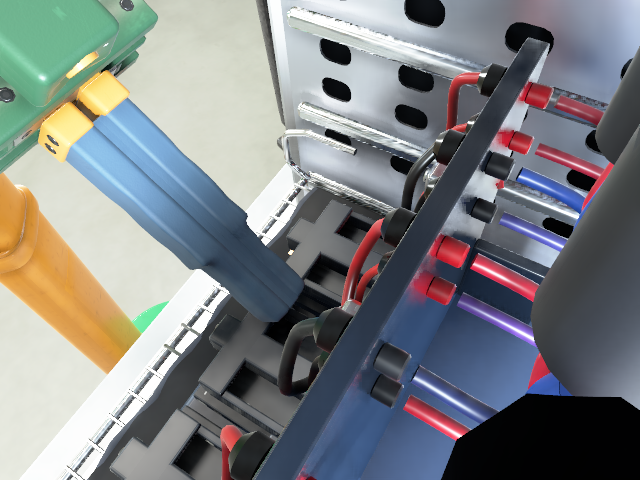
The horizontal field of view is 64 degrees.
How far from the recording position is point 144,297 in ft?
5.509

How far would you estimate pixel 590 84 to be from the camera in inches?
7.22

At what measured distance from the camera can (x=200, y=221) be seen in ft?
0.631

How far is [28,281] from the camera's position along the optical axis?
833 millimetres

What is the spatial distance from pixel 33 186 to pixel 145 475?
2.083m

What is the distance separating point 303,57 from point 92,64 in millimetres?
111

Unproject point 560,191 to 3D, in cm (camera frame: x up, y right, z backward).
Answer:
(1.2, 5.8, -12.5)

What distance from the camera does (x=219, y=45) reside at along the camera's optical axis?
2.406 metres

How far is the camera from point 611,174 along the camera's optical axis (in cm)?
2.2

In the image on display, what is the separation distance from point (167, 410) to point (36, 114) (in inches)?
5.37

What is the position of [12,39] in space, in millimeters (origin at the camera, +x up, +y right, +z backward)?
(54, -82, -138)

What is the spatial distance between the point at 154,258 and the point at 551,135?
169.1 centimetres

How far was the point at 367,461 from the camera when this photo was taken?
19.8 cm

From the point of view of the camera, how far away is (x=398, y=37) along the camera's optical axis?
0.212 meters

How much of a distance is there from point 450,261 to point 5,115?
5.33 inches

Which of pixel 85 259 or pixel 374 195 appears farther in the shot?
pixel 85 259

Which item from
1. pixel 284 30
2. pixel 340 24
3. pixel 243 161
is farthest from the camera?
pixel 243 161

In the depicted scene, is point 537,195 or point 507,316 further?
point 537,195

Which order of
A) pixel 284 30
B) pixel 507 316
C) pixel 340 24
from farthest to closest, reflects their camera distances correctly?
pixel 284 30 > pixel 340 24 > pixel 507 316

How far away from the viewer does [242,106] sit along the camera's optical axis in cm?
216.5

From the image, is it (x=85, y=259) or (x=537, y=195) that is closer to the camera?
(x=537, y=195)

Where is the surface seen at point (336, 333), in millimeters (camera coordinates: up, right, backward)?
(-19, 3, -103)

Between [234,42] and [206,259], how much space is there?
2.435 meters
